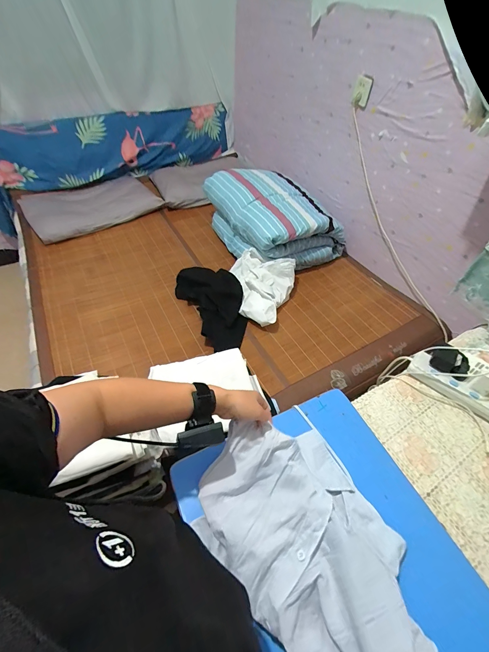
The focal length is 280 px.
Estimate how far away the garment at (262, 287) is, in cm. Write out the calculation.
Endpoints: (255, 249), (255, 322)
True span ≈ 32.4 cm
Apparent span = 322 - 249 = 73 px
Depth = focal length × true span / apparent span = 280 × 32.4 / 73 = 124.3 cm
